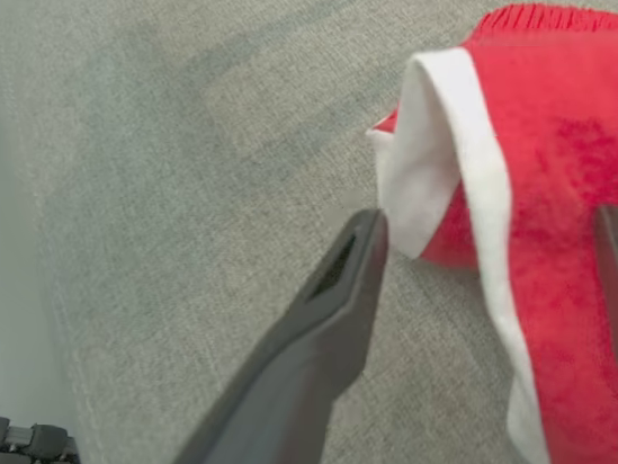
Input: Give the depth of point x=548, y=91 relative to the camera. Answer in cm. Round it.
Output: 10 centimeters.
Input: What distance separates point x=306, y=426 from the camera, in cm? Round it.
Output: 8 centimeters.
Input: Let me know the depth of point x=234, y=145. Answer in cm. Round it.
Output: 22 centimeters.
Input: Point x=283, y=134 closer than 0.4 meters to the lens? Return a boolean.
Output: True
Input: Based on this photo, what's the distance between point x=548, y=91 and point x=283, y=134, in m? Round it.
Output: 0.12 meters.
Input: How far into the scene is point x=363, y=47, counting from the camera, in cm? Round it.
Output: 22 centimeters.
